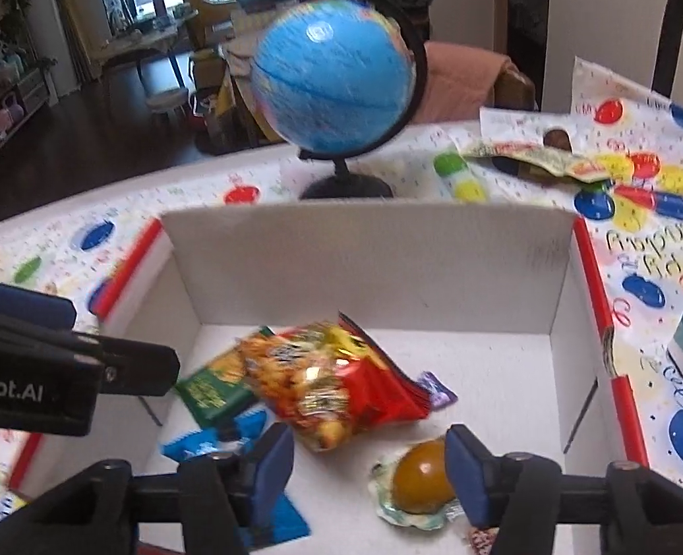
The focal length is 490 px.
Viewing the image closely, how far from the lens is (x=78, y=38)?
384.9 centimetres

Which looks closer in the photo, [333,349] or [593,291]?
[593,291]

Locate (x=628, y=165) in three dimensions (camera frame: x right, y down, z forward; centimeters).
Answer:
(30.9, -12.9, 46.2)

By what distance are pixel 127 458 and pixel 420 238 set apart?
23.2 cm

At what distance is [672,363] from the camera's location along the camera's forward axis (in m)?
0.297

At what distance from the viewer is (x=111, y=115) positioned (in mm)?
3160

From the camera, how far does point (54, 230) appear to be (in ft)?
1.822

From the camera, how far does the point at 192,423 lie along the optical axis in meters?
0.320

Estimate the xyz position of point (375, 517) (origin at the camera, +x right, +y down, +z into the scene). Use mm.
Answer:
(18, 136, 257)

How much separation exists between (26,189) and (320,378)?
2.981 metres

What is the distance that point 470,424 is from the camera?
0.295 m

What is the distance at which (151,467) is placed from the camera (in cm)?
29.4

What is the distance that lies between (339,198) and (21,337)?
1.309ft

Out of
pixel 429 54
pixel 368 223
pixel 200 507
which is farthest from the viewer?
pixel 429 54

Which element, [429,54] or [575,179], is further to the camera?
[429,54]

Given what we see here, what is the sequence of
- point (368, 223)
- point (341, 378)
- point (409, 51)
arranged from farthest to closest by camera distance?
point (409, 51)
point (368, 223)
point (341, 378)

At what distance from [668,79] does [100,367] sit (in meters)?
0.587

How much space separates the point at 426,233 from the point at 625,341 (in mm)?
173

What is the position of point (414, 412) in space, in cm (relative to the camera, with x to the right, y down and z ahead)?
(4.1, 7.5, 26.7)

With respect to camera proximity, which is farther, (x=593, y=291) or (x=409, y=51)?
(x=409, y=51)

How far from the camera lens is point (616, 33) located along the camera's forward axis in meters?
0.742

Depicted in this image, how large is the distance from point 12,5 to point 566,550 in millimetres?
4966

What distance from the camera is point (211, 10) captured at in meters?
3.910
